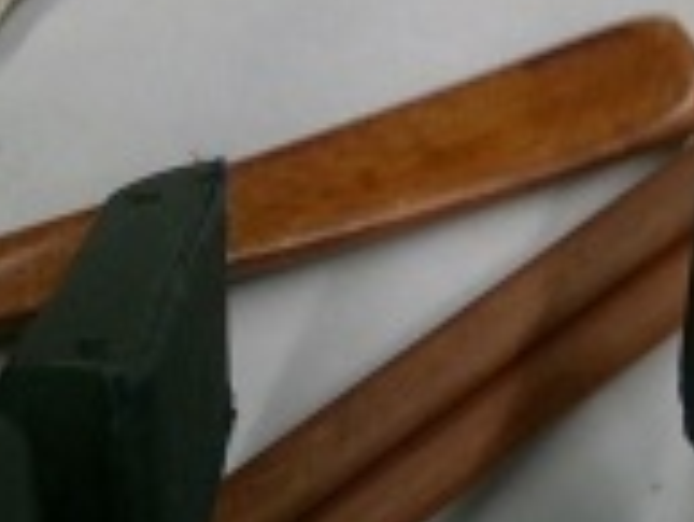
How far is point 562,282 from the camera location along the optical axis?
124mm

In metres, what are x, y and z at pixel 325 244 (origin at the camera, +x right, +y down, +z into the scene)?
(-0.002, -0.002, 0.122)

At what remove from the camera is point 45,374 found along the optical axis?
7.2 centimetres

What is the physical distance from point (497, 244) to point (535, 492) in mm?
27

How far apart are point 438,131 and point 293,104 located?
1.8 cm

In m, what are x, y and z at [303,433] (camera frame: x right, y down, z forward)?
(-0.004, 0.017, 0.118)

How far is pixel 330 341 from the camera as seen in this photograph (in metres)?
0.123

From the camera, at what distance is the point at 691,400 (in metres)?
0.093

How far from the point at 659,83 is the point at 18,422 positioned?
8.5 centimetres

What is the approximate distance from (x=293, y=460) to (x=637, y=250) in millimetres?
43

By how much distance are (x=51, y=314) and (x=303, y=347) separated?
0.157 feet

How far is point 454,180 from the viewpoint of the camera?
0.125 metres

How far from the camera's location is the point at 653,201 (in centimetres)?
12.8

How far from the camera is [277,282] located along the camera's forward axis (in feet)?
0.412

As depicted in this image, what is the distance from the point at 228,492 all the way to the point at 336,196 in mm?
32

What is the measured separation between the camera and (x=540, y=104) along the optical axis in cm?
12.9

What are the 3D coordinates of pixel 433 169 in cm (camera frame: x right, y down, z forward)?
(0.9, -1.0, 12.5)

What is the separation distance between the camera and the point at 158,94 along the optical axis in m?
0.134
